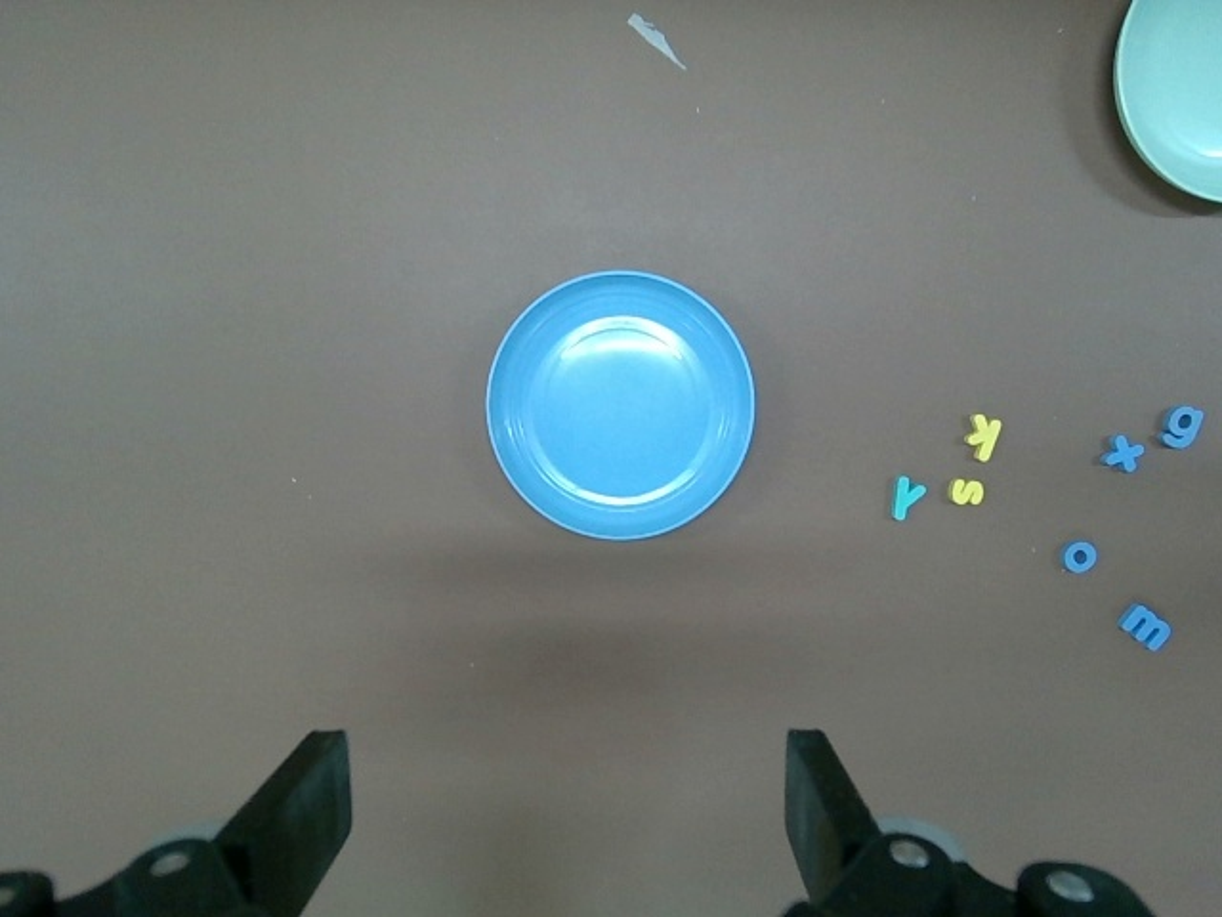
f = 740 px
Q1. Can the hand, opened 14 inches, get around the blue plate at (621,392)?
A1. Yes

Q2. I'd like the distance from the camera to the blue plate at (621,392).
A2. 56.0 centimetres

